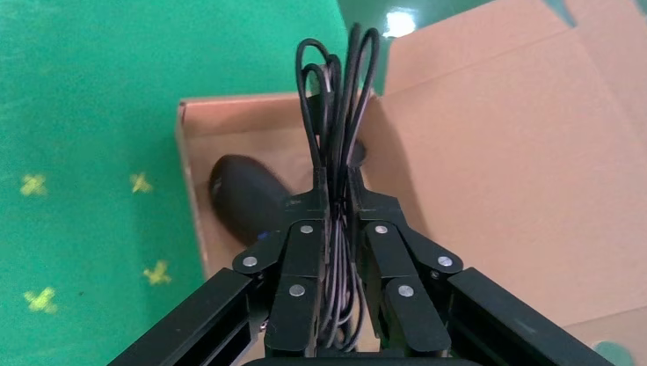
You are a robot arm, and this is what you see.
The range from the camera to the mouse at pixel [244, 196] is thirty centimetres.
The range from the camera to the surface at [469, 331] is nine centimetres.
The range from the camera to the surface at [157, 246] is twenty-nine centimetres.
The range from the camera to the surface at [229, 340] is nine centimetres.
